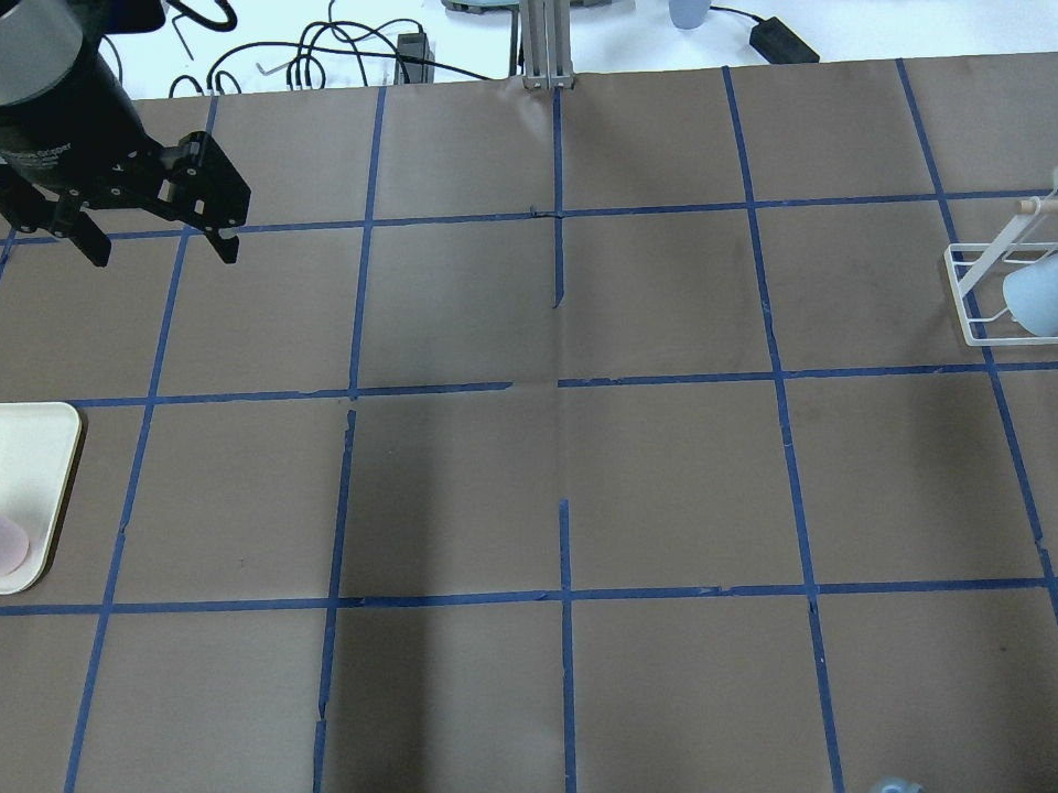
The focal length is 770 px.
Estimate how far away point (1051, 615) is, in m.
0.751
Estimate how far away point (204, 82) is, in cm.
117.1
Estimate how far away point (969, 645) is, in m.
0.745
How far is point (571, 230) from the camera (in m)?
0.971
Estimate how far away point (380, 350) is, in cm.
91.1
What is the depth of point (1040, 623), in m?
0.748
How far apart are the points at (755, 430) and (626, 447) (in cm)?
14.3
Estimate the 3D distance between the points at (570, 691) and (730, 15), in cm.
104.2
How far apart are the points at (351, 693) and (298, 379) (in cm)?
36.0
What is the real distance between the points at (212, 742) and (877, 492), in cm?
71.4
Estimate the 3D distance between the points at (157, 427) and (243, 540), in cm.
18.1
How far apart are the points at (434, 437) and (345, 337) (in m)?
0.176
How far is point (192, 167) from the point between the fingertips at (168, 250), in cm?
11.8
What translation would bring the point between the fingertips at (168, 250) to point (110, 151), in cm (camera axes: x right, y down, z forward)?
2.8, -3.1, -12.2
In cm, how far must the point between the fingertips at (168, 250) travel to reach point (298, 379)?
37.0
